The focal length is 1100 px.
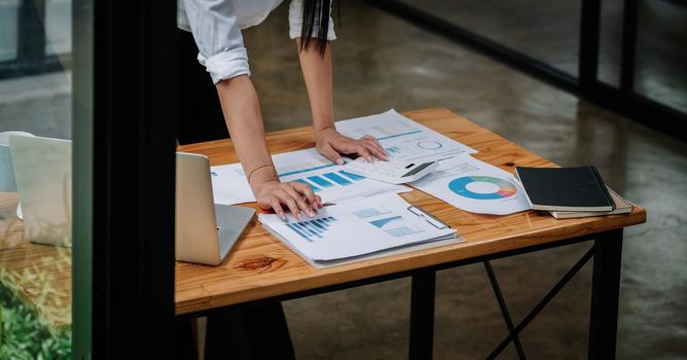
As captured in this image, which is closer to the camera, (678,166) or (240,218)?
(240,218)

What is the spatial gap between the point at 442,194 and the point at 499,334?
1.17 m

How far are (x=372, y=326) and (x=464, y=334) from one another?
273 millimetres

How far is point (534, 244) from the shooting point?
77.8 inches

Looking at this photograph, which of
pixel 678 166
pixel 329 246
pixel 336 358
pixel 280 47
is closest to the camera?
pixel 329 246

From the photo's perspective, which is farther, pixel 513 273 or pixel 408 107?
pixel 408 107

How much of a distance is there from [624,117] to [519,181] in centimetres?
301

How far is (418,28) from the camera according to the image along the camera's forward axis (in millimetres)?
6516

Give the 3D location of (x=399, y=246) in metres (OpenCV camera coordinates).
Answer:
(0.10, 0.11, 1.87)

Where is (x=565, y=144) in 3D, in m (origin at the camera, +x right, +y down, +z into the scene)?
(0.94, -0.15, 4.62)

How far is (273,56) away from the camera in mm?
5961

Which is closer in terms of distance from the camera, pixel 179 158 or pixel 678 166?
pixel 179 158

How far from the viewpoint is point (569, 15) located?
5492 mm

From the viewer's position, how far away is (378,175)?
7.34ft

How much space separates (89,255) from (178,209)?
0.41 metres

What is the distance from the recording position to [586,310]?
132 inches

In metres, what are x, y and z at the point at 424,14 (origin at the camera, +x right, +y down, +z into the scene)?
(0.48, -0.99, 6.56)

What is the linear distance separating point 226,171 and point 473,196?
516 millimetres

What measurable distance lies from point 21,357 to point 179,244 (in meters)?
0.32

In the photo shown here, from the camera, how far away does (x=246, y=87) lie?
207 cm

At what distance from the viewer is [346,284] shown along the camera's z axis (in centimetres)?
183

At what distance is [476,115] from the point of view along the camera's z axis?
196 inches

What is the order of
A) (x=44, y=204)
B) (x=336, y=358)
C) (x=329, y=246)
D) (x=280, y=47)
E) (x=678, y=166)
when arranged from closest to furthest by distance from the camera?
(x=44, y=204) < (x=329, y=246) < (x=336, y=358) < (x=678, y=166) < (x=280, y=47)
